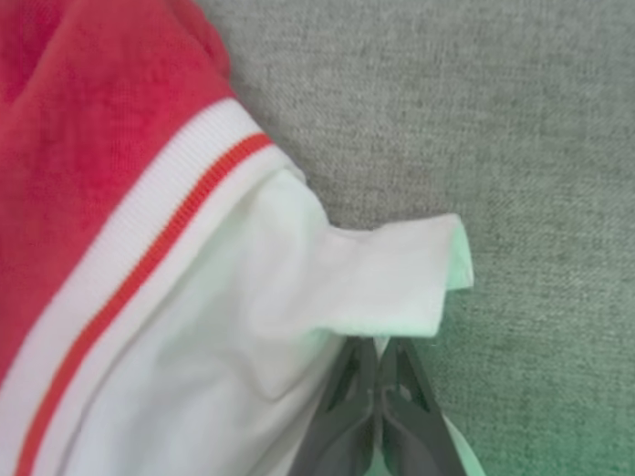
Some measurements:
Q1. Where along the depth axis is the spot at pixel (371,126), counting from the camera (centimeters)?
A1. 9.9 centimetres

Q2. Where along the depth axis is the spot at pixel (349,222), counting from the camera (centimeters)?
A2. 9.4 centimetres

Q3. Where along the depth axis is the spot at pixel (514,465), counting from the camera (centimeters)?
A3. 7.3 centimetres

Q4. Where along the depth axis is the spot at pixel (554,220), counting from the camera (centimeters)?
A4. 8.4 centimetres

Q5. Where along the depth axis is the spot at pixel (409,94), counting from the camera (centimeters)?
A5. 9.9 centimetres

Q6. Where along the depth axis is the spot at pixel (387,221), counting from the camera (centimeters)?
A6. 9.2 centimetres

